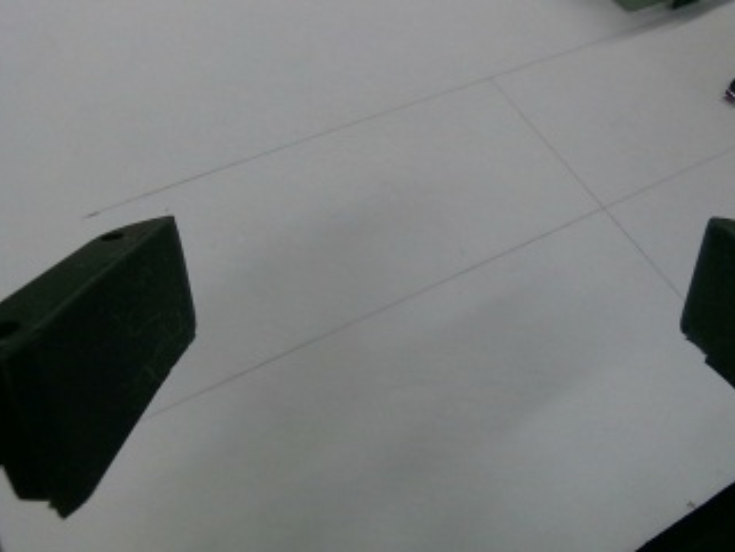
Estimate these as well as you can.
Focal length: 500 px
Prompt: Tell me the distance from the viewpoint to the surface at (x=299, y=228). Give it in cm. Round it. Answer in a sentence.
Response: The z-distance from the camera to the surface at (x=299, y=228) is 21 cm.

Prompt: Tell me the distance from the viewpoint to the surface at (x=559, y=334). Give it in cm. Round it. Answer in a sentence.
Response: The z-distance from the camera to the surface at (x=559, y=334) is 18 cm.

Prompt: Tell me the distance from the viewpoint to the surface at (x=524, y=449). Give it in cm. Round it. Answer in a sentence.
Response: The z-distance from the camera to the surface at (x=524, y=449) is 16 cm.

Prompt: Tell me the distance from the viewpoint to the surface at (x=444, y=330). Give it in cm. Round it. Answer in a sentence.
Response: The z-distance from the camera to the surface at (x=444, y=330) is 18 cm.

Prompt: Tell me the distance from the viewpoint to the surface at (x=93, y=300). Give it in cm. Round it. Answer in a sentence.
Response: The z-distance from the camera to the surface at (x=93, y=300) is 7 cm.

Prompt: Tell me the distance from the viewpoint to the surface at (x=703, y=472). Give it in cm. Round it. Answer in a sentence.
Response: The z-distance from the camera to the surface at (x=703, y=472) is 16 cm.

